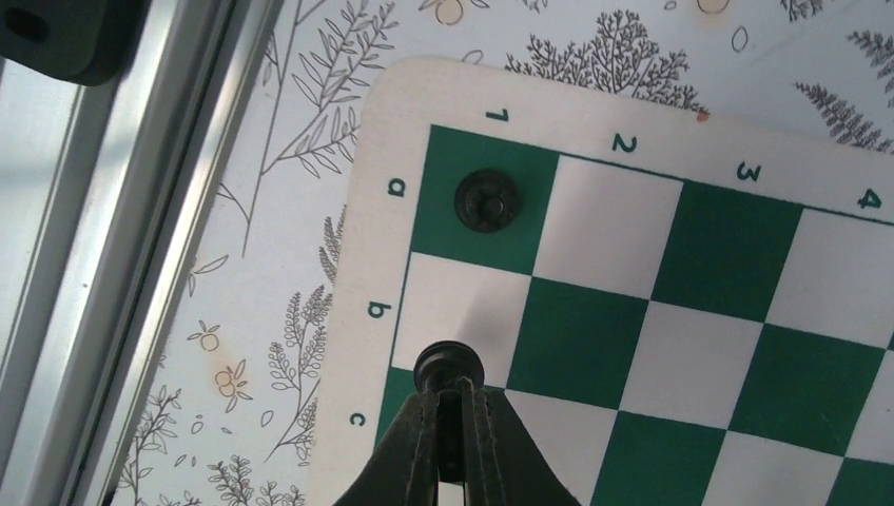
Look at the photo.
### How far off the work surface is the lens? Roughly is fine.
13 centimeters

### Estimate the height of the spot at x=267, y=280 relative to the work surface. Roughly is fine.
0 centimeters

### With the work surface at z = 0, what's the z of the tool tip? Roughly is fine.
5 centimeters

